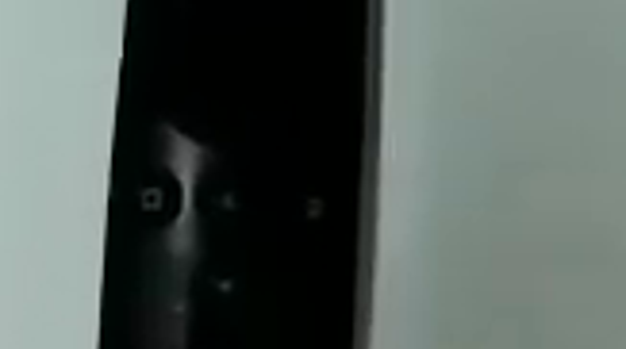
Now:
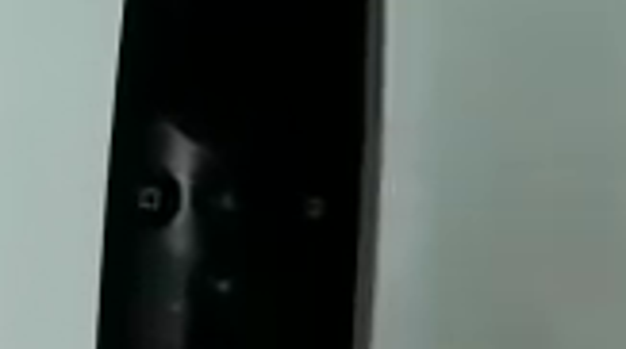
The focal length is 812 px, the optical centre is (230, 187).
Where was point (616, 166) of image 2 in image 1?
out of view
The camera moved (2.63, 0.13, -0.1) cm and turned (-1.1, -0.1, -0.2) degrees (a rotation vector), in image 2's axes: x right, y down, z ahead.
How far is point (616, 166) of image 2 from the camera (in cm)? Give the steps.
Same point in image 1: out of view, so can't triangulate
Estimated depth ~ 12.6 cm
